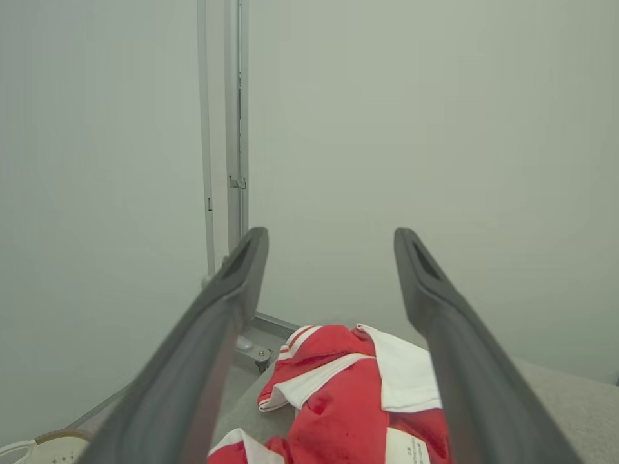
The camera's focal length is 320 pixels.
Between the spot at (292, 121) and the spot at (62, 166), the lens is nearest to the spot at (62, 166).
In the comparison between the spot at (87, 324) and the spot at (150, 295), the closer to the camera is the spot at (87, 324).
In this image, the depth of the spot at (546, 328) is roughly 65.7 cm.
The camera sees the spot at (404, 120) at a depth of 67.7 cm.
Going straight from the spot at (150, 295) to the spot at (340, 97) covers 64.7 cm.
